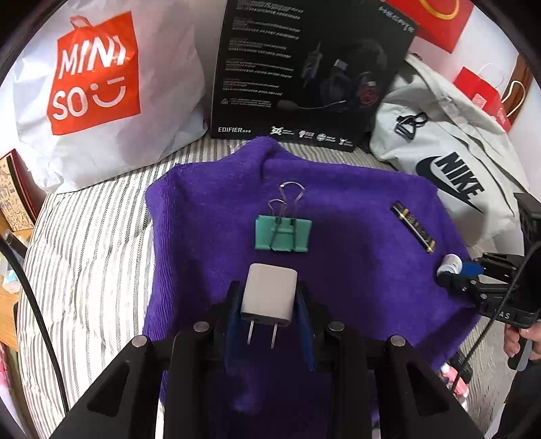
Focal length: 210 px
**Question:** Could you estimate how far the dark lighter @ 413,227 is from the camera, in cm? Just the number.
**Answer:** 20.6

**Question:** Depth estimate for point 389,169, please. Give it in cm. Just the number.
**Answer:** 28.4

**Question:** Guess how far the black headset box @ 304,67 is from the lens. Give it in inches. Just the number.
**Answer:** 6.4

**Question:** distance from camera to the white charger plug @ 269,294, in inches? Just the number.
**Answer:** 4.0

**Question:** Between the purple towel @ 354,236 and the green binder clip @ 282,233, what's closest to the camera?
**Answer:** green binder clip

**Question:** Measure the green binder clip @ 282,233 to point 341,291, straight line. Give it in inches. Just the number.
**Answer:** 2.7

